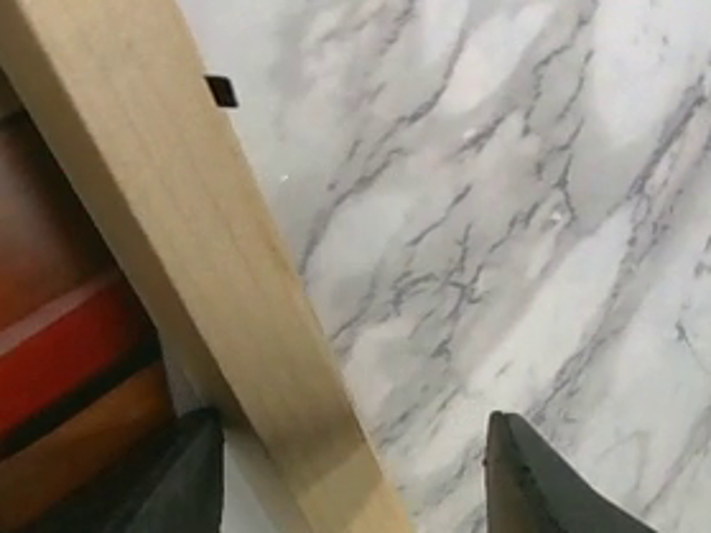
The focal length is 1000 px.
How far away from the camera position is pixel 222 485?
148 mm

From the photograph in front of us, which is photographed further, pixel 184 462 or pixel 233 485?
pixel 233 485

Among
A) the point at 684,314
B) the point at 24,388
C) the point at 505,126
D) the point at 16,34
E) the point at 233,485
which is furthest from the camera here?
the point at 684,314

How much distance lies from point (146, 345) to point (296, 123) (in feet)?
0.126

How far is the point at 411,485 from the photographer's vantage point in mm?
194

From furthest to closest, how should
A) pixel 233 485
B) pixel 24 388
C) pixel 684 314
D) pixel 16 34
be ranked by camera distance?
1. pixel 684 314
2. pixel 233 485
3. pixel 24 388
4. pixel 16 34

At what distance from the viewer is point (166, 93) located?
118mm

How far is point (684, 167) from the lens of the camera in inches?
8.97

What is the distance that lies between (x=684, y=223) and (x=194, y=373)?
5.52 inches

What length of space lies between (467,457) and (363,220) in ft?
0.219

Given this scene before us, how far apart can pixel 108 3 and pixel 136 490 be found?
0.053m

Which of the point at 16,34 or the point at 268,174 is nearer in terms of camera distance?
the point at 16,34

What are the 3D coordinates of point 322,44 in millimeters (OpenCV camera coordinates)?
(-5, -32, 146)

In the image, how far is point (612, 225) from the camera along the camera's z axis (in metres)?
0.215

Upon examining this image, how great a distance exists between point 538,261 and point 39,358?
0.347 feet

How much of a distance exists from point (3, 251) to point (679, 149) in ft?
0.514

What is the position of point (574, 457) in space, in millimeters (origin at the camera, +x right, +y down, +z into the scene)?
(53, 46, 237)

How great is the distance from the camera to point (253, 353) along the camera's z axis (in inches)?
5.47

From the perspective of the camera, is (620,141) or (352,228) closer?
(352,228)

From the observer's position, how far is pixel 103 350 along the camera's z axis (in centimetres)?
13.5

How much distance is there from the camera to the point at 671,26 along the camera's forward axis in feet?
0.677

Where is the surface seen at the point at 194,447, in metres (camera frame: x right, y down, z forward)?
(-0.021, 0.023, 0.129)

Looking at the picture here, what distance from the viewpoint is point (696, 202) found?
238mm
